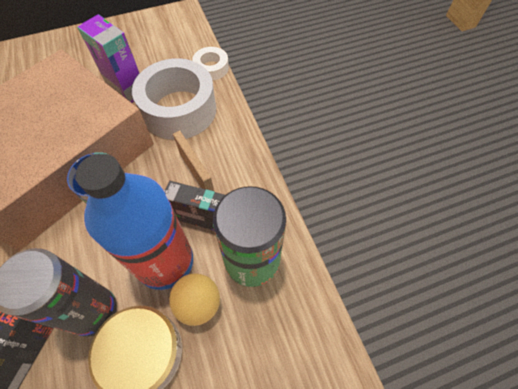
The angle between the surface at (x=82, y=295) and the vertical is 0°.
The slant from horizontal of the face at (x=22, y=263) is 0°.
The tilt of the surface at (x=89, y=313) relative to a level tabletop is 90°.
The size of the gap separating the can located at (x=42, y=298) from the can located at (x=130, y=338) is 4 mm.
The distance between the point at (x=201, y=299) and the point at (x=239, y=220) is 98 mm.
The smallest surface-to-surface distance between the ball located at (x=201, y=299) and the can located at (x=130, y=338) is 6 mm.
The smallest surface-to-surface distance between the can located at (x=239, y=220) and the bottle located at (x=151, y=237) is 36 mm.
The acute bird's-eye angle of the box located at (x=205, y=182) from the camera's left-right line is 58°.
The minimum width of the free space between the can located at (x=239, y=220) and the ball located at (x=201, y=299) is 19 mm.
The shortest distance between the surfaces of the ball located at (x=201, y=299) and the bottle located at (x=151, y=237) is 7 mm.
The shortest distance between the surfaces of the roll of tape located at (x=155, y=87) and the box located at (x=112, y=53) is 9 mm.
